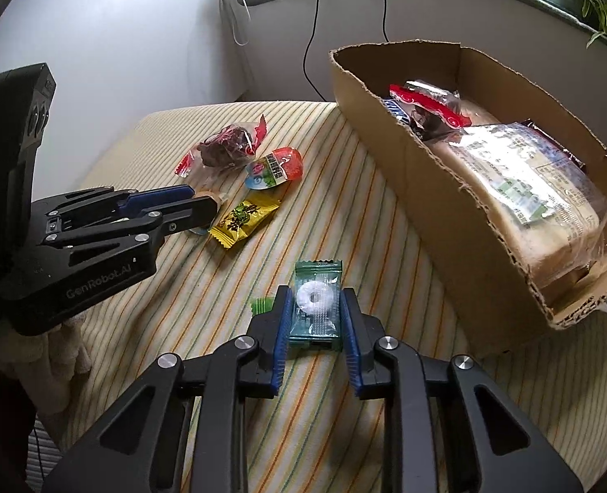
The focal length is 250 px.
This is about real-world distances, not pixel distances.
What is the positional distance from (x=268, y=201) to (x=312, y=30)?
0.466 m

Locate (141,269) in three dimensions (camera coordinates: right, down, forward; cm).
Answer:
(-6.9, 1.1, 9.2)

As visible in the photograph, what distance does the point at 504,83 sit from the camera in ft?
0.480

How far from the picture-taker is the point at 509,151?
0.102 m

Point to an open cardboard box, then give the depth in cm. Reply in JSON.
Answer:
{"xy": [412, 168], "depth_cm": 10.7}

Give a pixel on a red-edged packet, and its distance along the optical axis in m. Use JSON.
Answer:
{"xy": [425, 104], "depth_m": 0.133}

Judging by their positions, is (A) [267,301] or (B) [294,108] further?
(B) [294,108]

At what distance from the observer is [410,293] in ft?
0.400

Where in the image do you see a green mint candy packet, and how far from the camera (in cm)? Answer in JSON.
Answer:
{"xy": [315, 299], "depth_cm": 12.0}

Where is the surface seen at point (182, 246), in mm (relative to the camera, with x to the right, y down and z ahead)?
(-86, 1, 164)

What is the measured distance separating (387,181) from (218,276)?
12.6cm

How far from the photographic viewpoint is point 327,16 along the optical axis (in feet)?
1.124

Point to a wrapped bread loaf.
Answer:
(536, 189)

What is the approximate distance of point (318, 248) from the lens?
0.145 meters

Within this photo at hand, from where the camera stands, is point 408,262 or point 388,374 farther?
point 408,262

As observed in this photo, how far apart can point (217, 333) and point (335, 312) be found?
0.213ft

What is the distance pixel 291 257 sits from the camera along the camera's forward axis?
0.477ft

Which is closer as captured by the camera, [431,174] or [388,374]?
[388,374]

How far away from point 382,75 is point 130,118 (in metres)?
0.411

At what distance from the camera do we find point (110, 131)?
0.984 ft

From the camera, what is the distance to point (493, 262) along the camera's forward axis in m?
0.067
